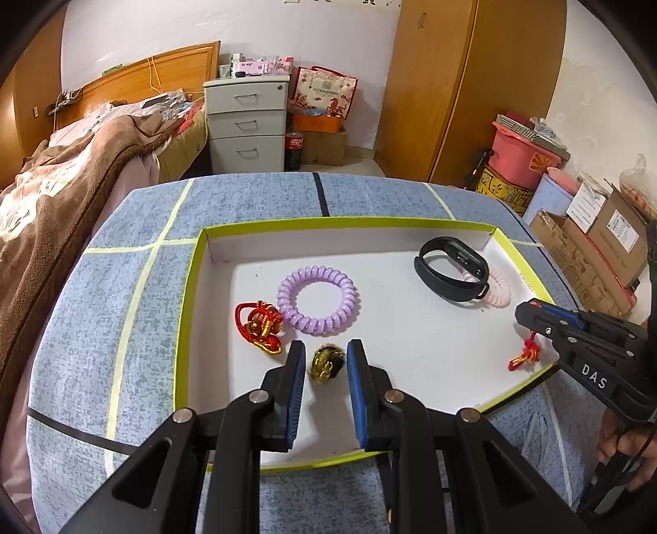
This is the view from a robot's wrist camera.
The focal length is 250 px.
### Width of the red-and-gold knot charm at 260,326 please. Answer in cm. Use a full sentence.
To fit around the red-and-gold knot charm at 260,326, the fingers should spread 2.5 centimetres.

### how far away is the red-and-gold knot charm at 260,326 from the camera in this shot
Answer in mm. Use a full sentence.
The estimated depth of the red-and-gold knot charm at 260,326 from the camera is 134 millimetres.

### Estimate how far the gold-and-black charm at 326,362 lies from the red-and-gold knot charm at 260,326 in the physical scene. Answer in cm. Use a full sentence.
A straight line from the red-and-gold knot charm at 260,326 to the gold-and-black charm at 326,362 would be 4.1 centimetres long.

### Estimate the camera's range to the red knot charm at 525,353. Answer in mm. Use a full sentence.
The camera is separated from the red knot charm at 525,353 by 143 millimetres.

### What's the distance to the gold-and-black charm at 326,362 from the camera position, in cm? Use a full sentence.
Relative to the camera, the gold-and-black charm at 326,362 sits at a depth of 13.0 centimetres.

